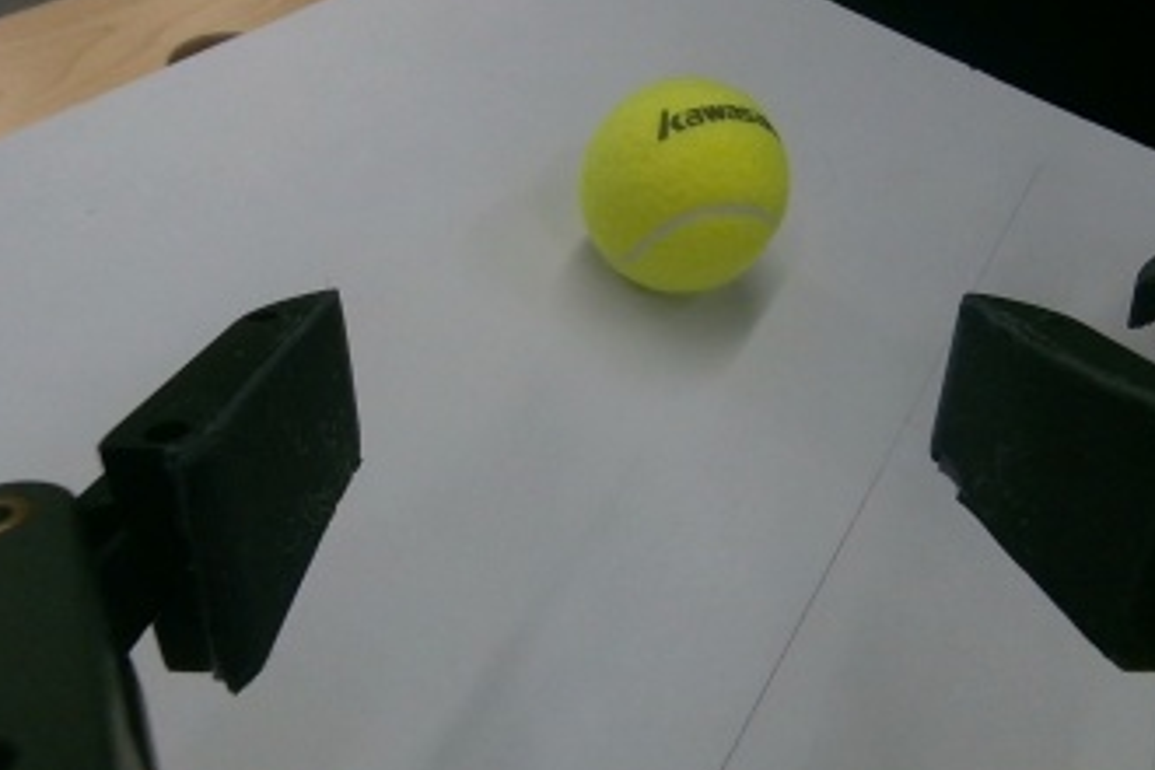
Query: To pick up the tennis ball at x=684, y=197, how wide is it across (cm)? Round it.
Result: That'd be about 6cm.
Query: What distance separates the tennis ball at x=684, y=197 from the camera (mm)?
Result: Around 218mm.
